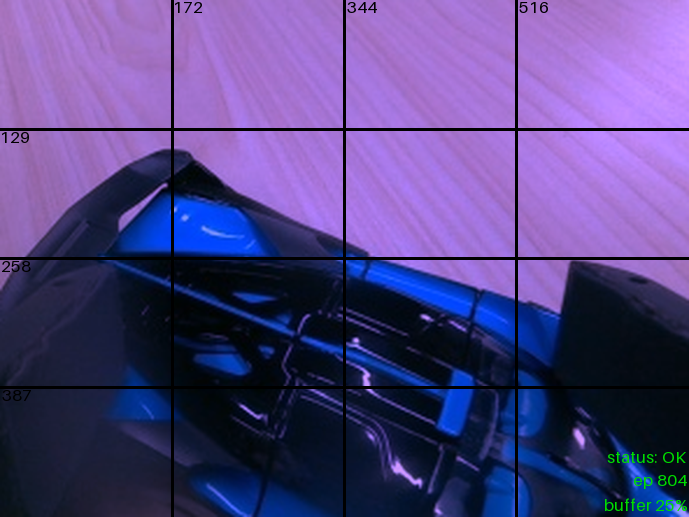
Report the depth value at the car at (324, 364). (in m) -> 0.09 metres.
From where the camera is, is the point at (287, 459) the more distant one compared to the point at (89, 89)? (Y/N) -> N.
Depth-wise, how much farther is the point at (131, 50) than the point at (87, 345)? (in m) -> 0.12 metres.
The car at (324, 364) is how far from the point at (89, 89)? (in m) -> 0.15 metres.
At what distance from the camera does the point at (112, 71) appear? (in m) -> 0.18 metres.
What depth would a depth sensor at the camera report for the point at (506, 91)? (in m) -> 0.18 metres.
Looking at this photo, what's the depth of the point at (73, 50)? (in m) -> 0.19 metres.
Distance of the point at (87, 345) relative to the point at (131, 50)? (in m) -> 0.16 metres.
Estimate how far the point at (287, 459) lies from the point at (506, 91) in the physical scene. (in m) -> 0.15 metres.
